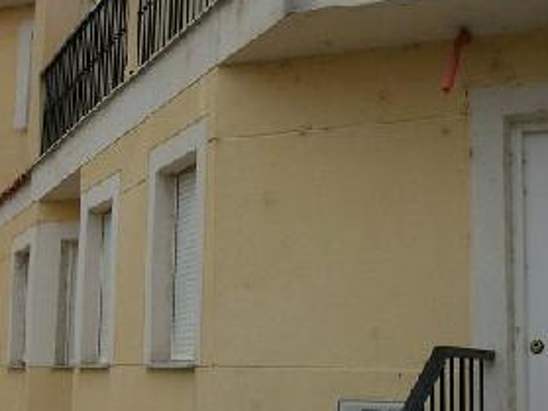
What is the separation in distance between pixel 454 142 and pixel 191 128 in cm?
185

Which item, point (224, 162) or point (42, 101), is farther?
point (42, 101)

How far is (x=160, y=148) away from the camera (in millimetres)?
8300

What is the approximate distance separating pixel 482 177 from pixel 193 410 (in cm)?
215

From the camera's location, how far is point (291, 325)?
6.87m

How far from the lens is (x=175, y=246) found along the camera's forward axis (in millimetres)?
8286

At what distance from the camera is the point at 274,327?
692 cm

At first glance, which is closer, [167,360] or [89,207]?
[167,360]

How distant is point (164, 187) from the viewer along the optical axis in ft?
27.4

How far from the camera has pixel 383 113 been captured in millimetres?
6752

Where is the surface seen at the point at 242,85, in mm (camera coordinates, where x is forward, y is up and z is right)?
(7213, 682, -179)

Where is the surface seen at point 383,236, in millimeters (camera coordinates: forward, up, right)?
(6671, -164, 576)

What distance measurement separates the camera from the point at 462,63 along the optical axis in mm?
6526

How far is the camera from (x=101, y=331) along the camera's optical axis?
10.2 meters

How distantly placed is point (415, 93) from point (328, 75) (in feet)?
1.77

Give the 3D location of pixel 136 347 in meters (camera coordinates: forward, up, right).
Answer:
(8.49, -0.94, -0.91)

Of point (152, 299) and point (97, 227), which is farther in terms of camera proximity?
point (97, 227)

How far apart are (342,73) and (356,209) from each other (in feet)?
2.48

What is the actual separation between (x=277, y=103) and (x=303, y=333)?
1.29 meters

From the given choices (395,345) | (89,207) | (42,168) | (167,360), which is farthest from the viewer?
(42,168)

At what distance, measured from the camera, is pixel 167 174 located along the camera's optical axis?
27.3 ft

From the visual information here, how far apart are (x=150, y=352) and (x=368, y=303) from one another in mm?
1973

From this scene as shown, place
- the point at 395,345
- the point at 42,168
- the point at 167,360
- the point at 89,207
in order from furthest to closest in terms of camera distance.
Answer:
the point at 42,168 → the point at 89,207 → the point at 167,360 → the point at 395,345
